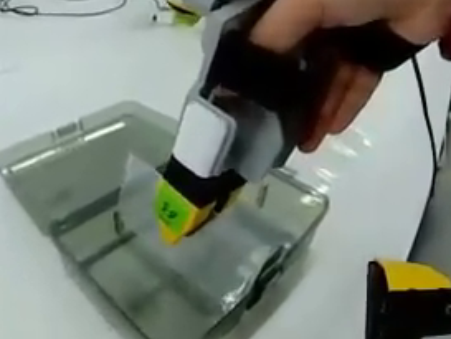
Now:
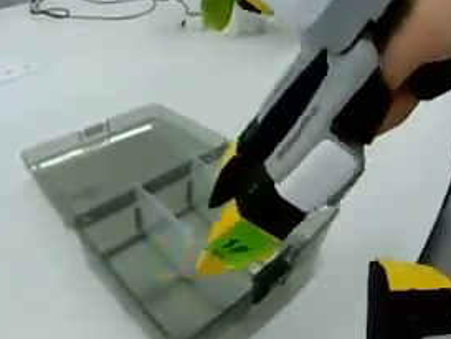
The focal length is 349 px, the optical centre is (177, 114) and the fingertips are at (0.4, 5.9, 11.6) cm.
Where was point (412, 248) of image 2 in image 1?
[401, 246]
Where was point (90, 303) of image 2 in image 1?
[71, 315]
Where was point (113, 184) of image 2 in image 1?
[89, 186]
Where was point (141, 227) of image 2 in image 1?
[120, 231]
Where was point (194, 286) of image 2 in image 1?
[179, 293]
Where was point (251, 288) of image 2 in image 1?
[246, 293]
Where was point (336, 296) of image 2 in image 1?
[329, 299]
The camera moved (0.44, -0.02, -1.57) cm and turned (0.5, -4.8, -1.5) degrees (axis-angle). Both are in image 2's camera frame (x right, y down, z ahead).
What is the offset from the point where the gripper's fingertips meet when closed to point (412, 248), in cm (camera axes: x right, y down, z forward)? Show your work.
Match in image 1: (401, 246)
Lens distortion: too large to triangulate
Estimated depth ≈ 24.3 cm
Right of the camera ≈ 21.0 cm
Down from the camera ≈ 12.0 cm
Offset = (right, down, depth) - fingertips = (21.0, 12.0, 24.3) - (0.4, 5.9, 11.6) = (20.6, 6.1, 12.7) cm
Between the fingers? no
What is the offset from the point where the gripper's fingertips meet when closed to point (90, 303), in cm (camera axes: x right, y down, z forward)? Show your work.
Match in image 1: (71, 315)
Lens distortion: too large to triangulate
Estimated depth ≈ 21.1 cm
Right of the camera ≈ -6.1 cm
Down from the camera ≈ 13.1 cm
Offset = (right, down, depth) - fingertips = (-6.1, 13.1, 21.1) - (0.4, 5.9, 11.6) = (-6.5, 7.2, 9.5) cm
Between the fingers? no
